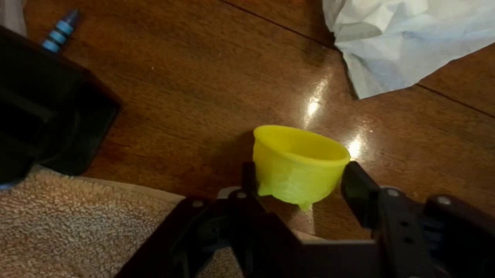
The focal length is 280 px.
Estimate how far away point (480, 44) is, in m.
0.231
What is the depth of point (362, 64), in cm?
21.6
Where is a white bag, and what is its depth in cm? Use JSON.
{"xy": [406, 46], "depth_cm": 21.0}
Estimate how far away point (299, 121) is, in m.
0.207
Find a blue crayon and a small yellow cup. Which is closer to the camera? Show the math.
Blue crayon: at (59, 34), depth ~ 17.2 cm
Small yellow cup: at (297, 169), depth ~ 14.1 cm
Depths: 14.1 < 17.2
Closer: small yellow cup
